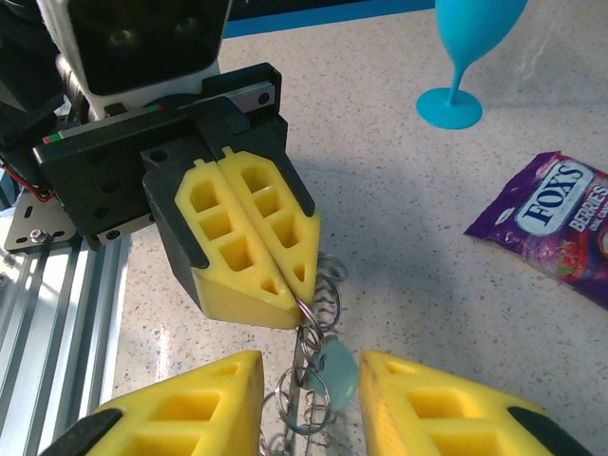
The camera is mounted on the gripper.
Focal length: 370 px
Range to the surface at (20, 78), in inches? About 7.9in.
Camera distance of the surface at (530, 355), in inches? The depth is 10.8in.
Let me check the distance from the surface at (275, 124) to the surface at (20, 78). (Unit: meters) Estimated: 0.145m.
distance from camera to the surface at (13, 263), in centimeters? Depth: 34.7cm.
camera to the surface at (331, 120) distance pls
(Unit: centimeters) About 43.7cm.
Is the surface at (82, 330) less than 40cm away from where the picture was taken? yes
